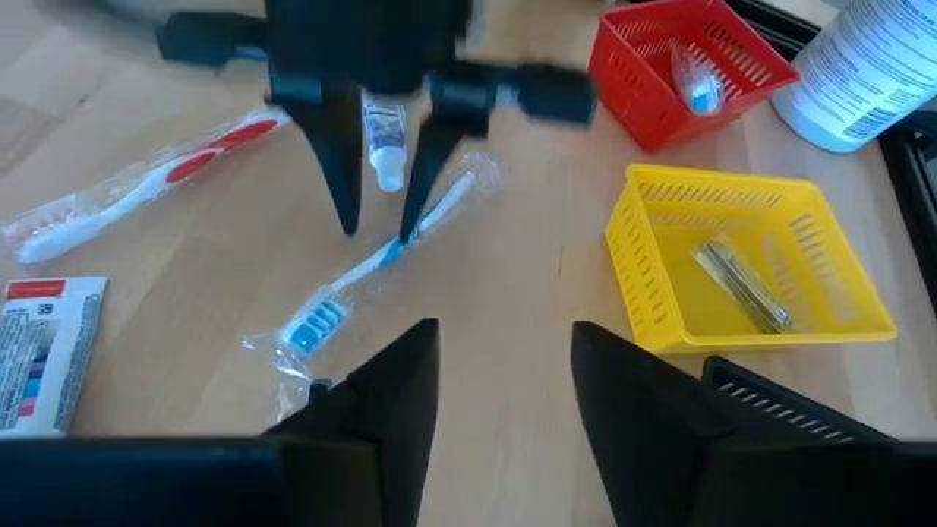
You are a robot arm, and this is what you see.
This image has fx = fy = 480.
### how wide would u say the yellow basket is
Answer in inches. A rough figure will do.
~6in.

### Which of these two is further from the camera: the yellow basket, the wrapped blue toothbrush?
The yellow basket.

